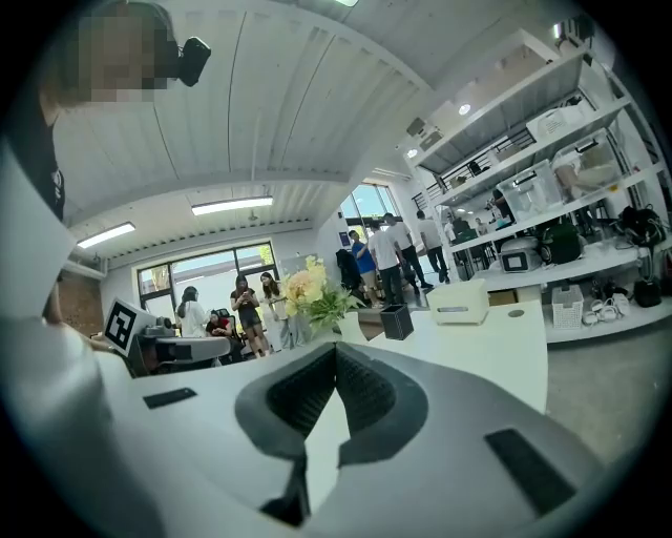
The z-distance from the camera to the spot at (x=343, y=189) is 2784 millimeters.
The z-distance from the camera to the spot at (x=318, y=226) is 3979 millimeters.
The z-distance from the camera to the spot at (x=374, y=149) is 2001 millimeters.
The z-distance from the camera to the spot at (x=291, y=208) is 3269 millimeters.
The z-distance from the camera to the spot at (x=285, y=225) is 3714 millimeters.
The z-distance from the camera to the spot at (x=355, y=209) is 5147 millimeters.
